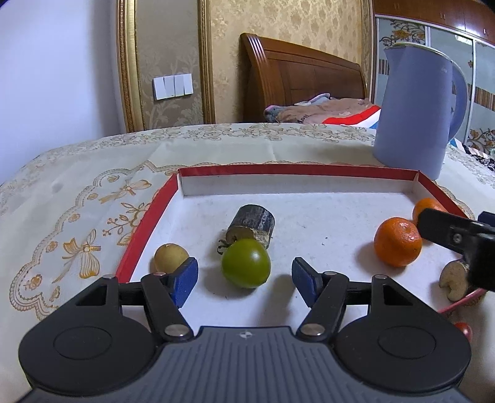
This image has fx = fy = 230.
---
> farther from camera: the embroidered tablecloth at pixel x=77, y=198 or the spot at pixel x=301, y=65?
spot at pixel x=301, y=65
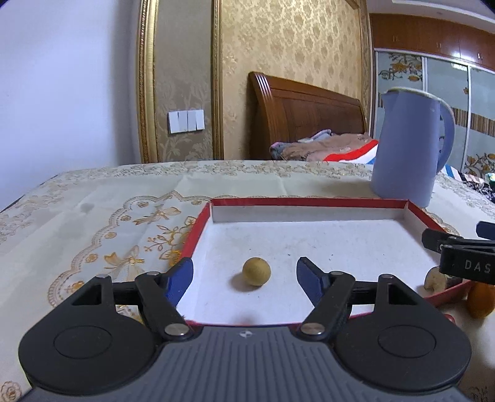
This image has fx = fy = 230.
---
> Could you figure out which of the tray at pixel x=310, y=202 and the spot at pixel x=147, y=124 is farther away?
spot at pixel x=147, y=124
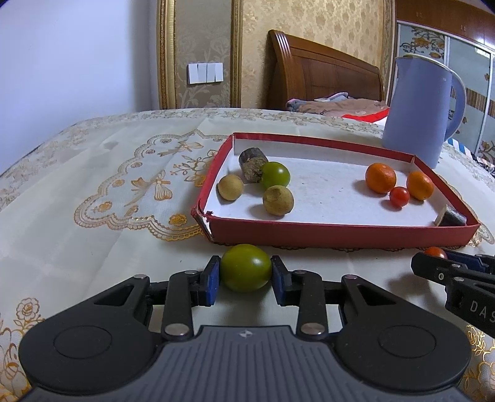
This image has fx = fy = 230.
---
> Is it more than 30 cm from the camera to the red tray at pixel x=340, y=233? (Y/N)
N
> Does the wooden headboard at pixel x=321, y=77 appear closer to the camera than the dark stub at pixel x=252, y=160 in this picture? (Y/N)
N
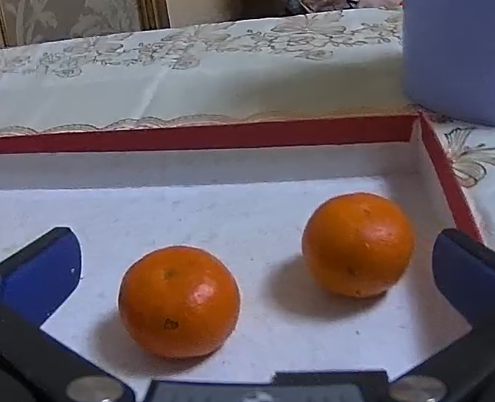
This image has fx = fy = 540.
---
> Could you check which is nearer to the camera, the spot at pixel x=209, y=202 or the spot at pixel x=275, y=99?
spot at pixel x=209, y=202
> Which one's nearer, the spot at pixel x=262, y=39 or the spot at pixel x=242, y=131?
spot at pixel x=242, y=131
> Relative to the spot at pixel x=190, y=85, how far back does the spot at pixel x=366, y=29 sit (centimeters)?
7.4
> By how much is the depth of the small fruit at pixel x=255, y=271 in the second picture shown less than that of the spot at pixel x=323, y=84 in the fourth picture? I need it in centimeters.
21.2
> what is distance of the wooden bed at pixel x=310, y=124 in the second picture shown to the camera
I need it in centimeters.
149.3
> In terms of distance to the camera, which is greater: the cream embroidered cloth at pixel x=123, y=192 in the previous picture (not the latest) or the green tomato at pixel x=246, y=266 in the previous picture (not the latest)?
cream embroidered cloth
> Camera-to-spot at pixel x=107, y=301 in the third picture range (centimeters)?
7.3
